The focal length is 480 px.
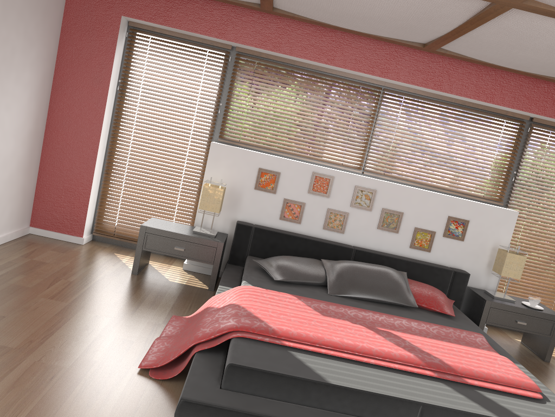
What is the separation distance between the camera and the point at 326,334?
264cm

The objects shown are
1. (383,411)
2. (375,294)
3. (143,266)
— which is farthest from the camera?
(143,266)

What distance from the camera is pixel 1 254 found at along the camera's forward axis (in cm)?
376

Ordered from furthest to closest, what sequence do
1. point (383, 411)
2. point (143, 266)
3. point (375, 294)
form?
point (143, 266) > point (375, 294) > point (383, 411)

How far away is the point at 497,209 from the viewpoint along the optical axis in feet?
14.6

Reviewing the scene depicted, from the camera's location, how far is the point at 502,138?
4.68m

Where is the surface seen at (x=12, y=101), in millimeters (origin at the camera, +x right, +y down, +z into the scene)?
(-2053, -824, 3720)

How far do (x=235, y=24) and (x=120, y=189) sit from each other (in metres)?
1.87

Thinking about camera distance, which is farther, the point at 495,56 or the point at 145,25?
the point at 145,25

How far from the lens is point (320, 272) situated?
378 centimetres

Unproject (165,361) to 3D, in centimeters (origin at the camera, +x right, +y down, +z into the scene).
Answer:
(-59, 81, 253)

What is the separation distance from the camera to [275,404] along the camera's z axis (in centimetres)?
215

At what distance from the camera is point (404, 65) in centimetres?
434

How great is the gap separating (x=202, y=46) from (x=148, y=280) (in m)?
2.18

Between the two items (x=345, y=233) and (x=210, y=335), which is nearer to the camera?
(x=210, y=335)

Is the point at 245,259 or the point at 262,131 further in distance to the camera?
the point at 262,131

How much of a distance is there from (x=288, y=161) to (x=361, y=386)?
2.46 m

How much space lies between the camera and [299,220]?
4.40m

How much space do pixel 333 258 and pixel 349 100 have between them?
1511 mm

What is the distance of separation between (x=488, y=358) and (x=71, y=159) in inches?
147

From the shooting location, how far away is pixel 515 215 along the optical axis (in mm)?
4445

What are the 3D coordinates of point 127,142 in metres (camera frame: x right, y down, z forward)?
(-1.43, -0.62, 4.56)

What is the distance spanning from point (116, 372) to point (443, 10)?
2856 millimetres
